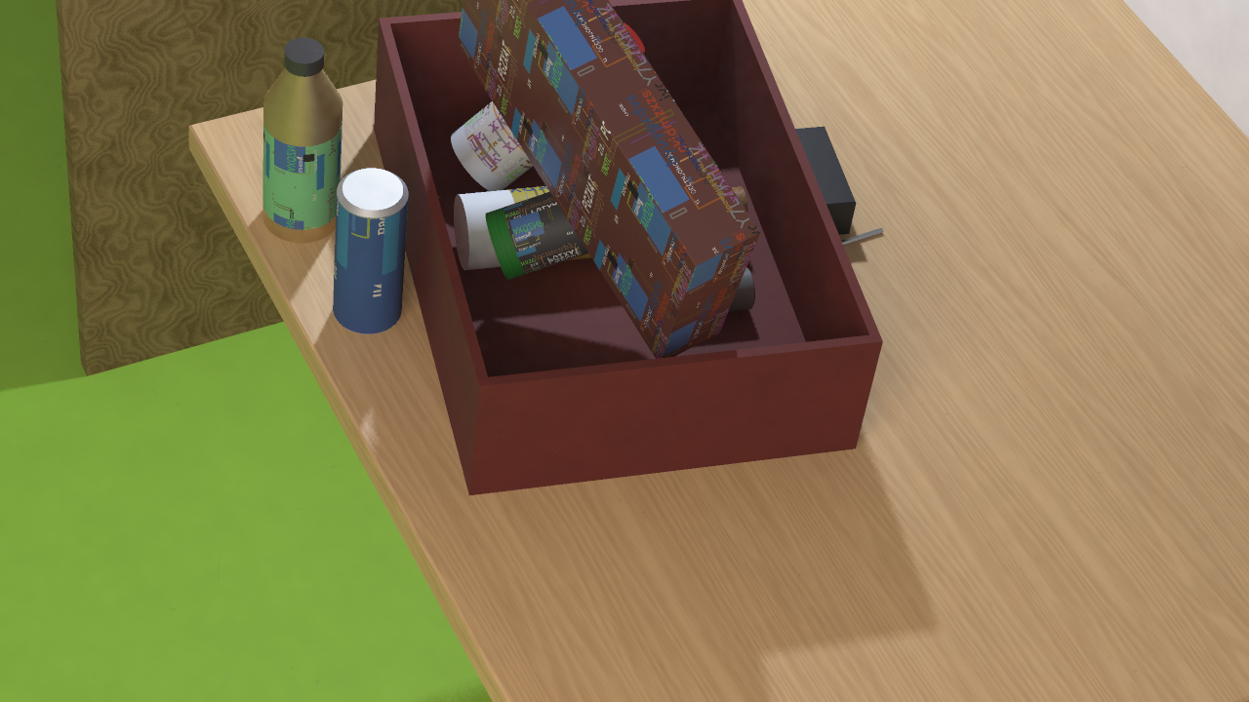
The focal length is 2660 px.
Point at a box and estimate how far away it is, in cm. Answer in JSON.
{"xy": [616, 160], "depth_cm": 183.5}
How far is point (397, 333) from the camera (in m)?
2.056
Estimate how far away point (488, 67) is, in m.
1.994
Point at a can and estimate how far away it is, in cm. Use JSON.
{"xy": [370, 251], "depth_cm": 198.0}
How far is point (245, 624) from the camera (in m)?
2.623
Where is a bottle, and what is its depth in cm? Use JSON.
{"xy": [302, 146], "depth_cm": 203.6}
